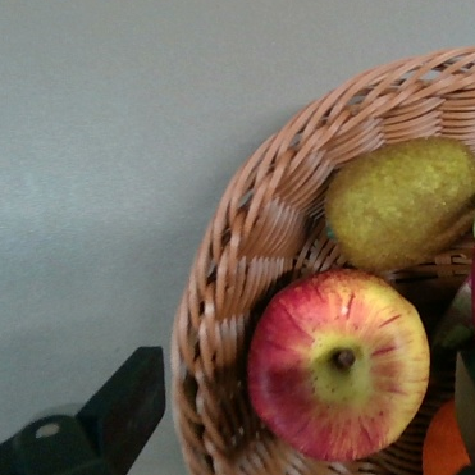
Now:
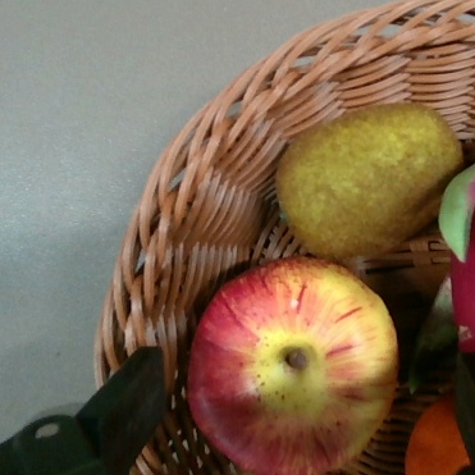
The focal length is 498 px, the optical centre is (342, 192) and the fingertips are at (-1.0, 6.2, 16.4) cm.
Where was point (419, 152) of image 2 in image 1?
[452, 182]
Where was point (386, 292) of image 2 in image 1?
[414, 299]
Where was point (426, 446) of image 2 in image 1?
[440, 438]
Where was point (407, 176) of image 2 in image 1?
[442, 202]
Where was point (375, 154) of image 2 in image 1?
[416, 183]
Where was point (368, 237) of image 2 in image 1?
[406, 253]
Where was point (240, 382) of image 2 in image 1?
[297, 376]
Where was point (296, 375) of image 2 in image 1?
[344, 371]
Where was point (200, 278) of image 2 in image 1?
[256, 285]
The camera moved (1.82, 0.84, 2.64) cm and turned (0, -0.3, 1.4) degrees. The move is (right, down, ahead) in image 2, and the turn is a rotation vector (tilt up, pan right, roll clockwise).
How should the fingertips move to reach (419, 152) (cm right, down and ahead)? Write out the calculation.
Match in image 1: (452, 182)
Lens distortion: small
With the camera's turn undone = (452, 182) rotated by (0, 0.3, -1.4) degrees = (454, 179)
Parallax in x = 454 - 419 = 35 px
Pixels from centre = 454 - 342 = 112 px
Depth = (focal length × move right - pixels from centre × move ahead) / parallax = (498 × 1.82 - 112 × 2.64) / 35 = (906.36 - 295.68) / 35 = 610.68 / 35 = 17.4 cm
Right of the camera = (x - centre x) × depth / focal length = (419 - 342) × 17.4 / 498 = 2.7 cm
Down from the camera = (y - centre y) × depth / focal length = (152 - 192) × 17.4 / 498 = -1.4 cm
From the fingertips = (right, down, depth) - fingertips = (2.7, -1.4, 17.4) - (-1.0, 6.2, 16.4) = (3.7, -7.6, 1.0) cm
Between the fingers? no
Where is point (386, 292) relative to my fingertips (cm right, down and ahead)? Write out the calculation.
Match in image 1: (414, 299)
Lens distortion: small
With the camera's turn undone = (414, 299) rotated by (0, 0.3, -1.4) degrees = (419, 297)
Parallax in x = 419 - 386 = 33 px
Pixels from centre = 419 - 342 = 77 px
Depth = (focal length × move right - pixels from centre × move ahead) / parallax = (498 × 1.82 - 77 × 2.64) / 33 = (906.36 - 203.28) / 33 = 703.08 / 33 = 21.3 cm
Right of the camera = (x - centre x) × depth / focal length = (386 - 342) × 21.3 / 498 = 1.9 cm
Down from the camera = (y - centre y) × depth / focal length = (292 - 192) × 21.3 / 498 = 4.3 cm
From the fingertips = (right, down, depth) - fingertips = (1.9, 4.3, 21.3) - (-1.0, 6.2, 16.4) = (2.9, -1.9, 4.9) cm
Between the fingers? no
